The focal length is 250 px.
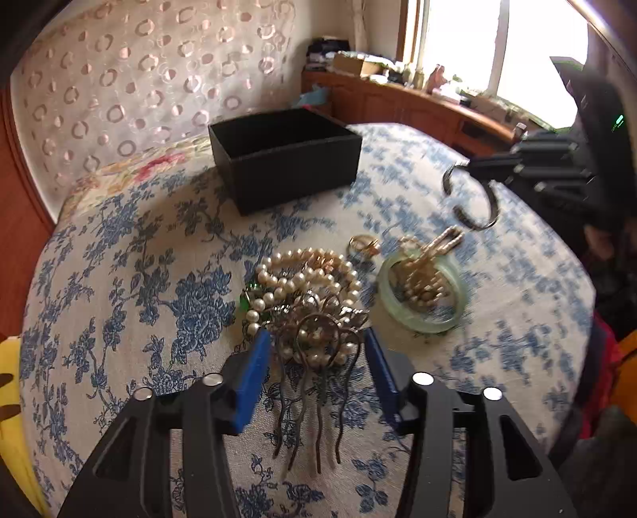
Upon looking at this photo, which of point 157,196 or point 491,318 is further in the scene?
point 157,196

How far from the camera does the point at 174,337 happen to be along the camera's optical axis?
0.448ft

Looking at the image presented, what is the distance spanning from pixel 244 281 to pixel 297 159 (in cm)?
11.0

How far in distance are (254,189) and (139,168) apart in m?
1.14

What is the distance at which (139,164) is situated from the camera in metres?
0.90

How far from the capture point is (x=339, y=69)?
4.592 ft

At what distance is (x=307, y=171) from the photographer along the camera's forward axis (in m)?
0.21

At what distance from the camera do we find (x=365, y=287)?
16.9cm

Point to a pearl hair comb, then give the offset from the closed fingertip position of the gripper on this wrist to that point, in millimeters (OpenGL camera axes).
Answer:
[315,358], offset (-1, -15, -4)

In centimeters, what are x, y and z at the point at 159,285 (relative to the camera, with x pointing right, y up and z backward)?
(-12.3, -1.1, -16.1)

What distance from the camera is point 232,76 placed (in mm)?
1409

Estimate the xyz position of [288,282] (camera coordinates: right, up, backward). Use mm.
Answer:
(-19, -7, -157)

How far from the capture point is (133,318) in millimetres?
141

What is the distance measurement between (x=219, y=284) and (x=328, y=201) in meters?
0.13

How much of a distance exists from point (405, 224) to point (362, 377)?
14.5 centimetres

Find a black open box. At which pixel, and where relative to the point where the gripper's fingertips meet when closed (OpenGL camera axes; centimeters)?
(285, 159), offset (-2.7, 12.7, -5.6)

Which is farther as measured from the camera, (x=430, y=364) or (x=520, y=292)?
(x=520, y=292)

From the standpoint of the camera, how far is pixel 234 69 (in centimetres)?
136.8

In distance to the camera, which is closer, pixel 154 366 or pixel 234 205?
pixel 154 366
